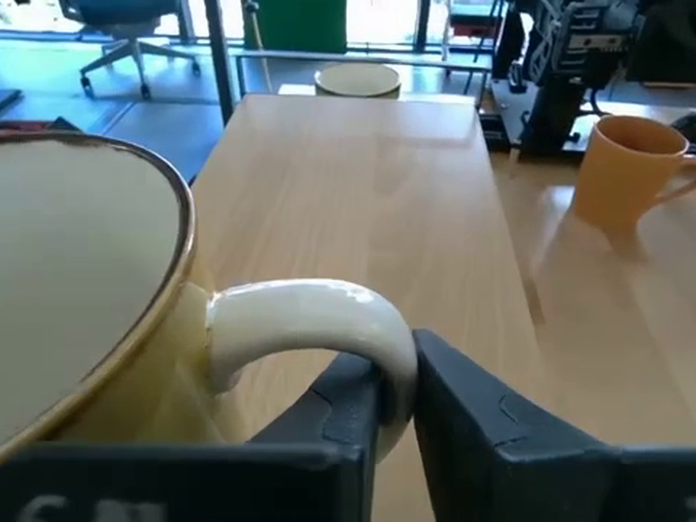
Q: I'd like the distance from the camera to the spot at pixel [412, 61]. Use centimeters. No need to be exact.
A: About 276cm from the camera.
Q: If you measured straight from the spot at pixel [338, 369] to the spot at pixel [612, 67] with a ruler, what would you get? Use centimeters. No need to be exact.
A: They're about 45cm apart.
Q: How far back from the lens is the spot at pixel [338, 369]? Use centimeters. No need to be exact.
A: About 8cm.
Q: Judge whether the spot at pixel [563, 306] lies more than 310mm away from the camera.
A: Yes
